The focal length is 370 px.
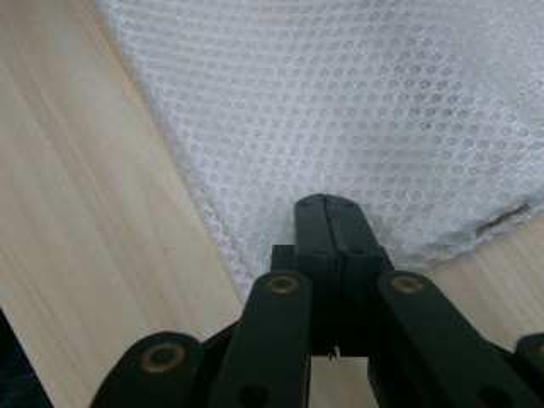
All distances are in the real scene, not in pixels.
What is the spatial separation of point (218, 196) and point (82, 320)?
2.53 inches

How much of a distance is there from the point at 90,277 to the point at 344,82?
104 mm

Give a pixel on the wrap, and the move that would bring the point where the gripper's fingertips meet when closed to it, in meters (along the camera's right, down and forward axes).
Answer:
(407, 102), offset (0.021, -0.033, -0.016)

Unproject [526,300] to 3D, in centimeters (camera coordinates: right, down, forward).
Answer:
(7.4, 2.8, 10.3)

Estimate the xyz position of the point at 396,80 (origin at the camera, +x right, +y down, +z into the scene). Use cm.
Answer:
(3.4, -3.3, 9.7)

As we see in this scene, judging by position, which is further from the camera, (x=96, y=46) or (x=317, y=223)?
(x=96, y=46)

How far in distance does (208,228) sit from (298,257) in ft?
0.175

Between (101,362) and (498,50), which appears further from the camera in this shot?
(101,362)

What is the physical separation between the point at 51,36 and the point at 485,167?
151 millimetres

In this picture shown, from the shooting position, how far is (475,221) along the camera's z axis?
103mm

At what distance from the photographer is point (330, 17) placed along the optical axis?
11.6 centimetres

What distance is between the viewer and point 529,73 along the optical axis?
10.1 centimetres

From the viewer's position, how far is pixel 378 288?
0.065 m

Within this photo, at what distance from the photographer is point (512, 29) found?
0.326 feet

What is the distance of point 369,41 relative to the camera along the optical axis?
4.44 inches

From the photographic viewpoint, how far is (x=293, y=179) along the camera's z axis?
0.333ft

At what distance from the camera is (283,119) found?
0.342 ft
